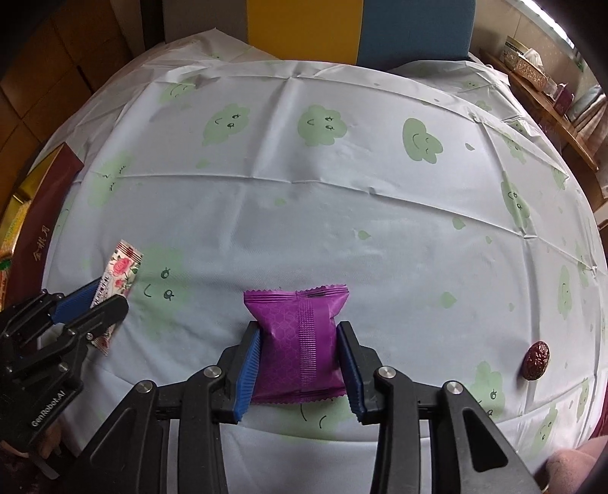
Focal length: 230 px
<question>Of the spot at pixel (280, 77) and the spot at pixel (243, 241), which one is farther from the camera?</question>
<answer>the spot at pixel (280, 77)</answer>
<question>is the camera less than 7 cm away from the spot at pixel (430, 350)
Write 1 for yes and 0 for no.</question>
<answer>0</answer>
<question>Which is nearest the camera out of the spot at pixel (289, 278) and the spot at pixel (140, 147)?</question>
<answer>the spot at pixel (289, 278)</answer>
<question>From this vantage point, how far off is the spot at pixel (471, 267)? Roughly is fine.</question>
<answer>approx. 14 cm</answer>
<question>What's the distance from my viewpoint to the spot at pixel (108, 210)? Roughly is fine.</question>
<answer>approx. 16 cm</answer>
